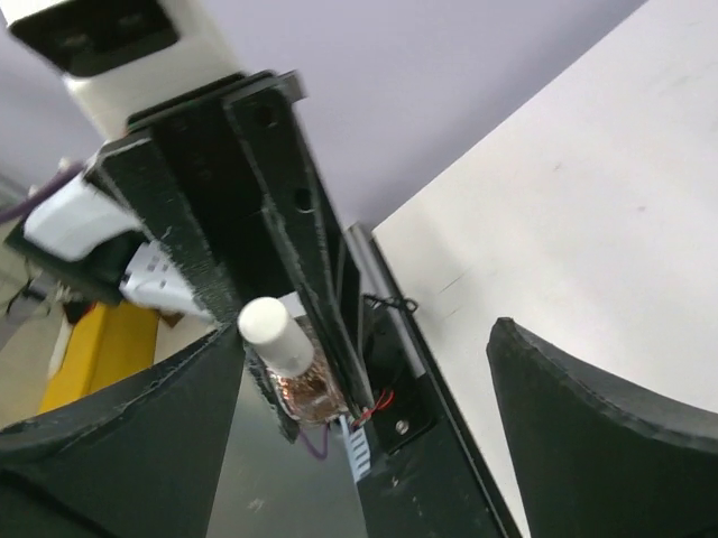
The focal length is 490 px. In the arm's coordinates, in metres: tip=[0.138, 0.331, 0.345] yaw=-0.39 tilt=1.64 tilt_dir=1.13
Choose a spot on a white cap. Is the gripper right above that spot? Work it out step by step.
White cap: pixel (269, 330)
Spot straight below the gripper: below the image
Offset right in the image ~ -0.019 m
Offset up in the image ~ -0.004 m
Image right, in the arm's axes = (cos(yaw), sin(yaw)) = (cos(-0.39), sin(-0.39)) = (0.925, -0.380)
Image up, in the arm's axes = (-sin(yaw), cos(yaw)) = (0.380, 0.925)
Move = offset right * image right + offset up * image up = -0.019 * (0.925, -0.380) + (-0.004) * (0.380, 0.925) = (-0.019, 0.004) m
Goal = tip + move = (0.138, 0.331) + (-0.019, 0.004) = (0.119, 0.335) m
Distance to move = sqrt((-0.019)**2 + 0.004**2) = 0.019 m
Lined up (within 0.02 m)? 0.019 < 0.02, so yes
